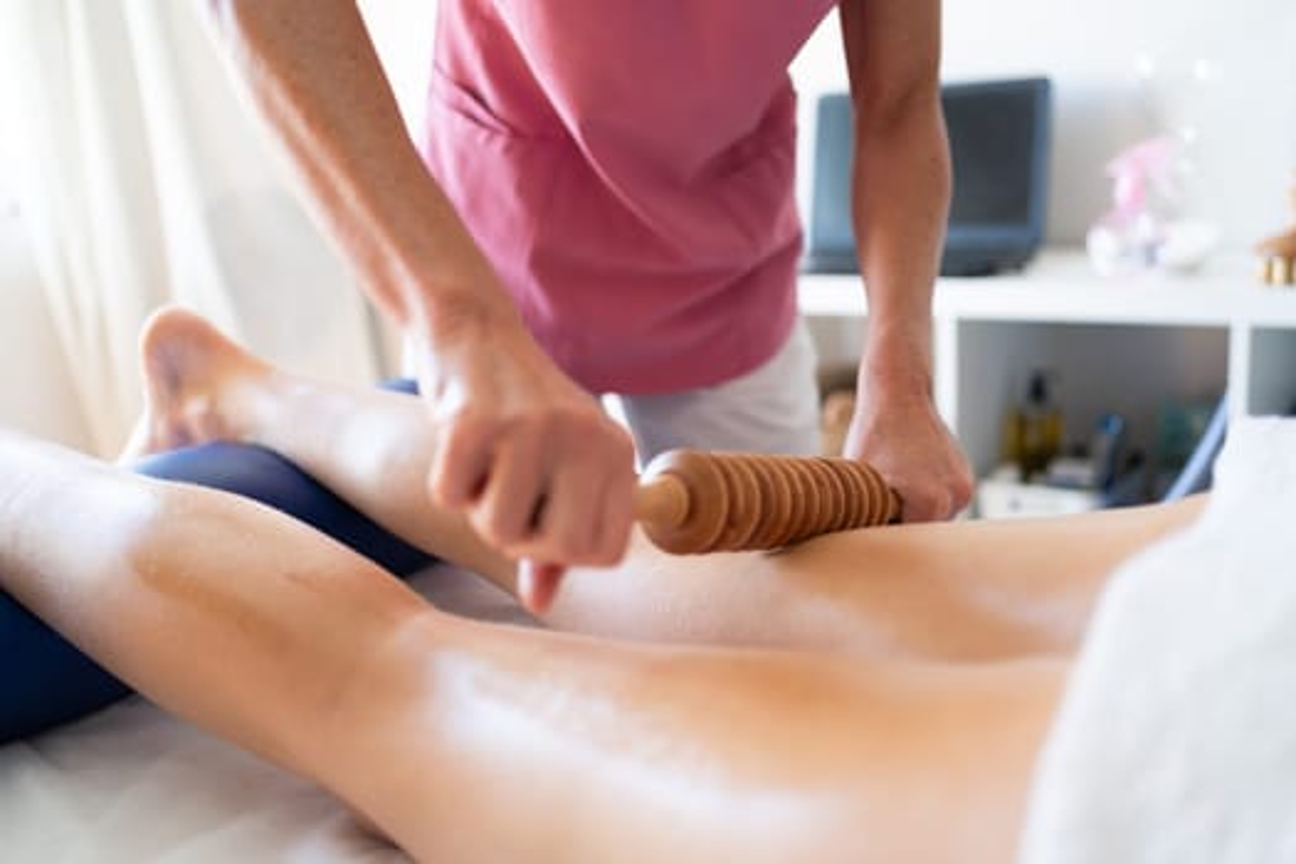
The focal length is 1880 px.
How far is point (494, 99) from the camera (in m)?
1.89
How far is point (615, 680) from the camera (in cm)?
130.8
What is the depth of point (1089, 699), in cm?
103.8
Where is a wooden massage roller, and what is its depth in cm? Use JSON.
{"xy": [756, 499], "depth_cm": 136.6}
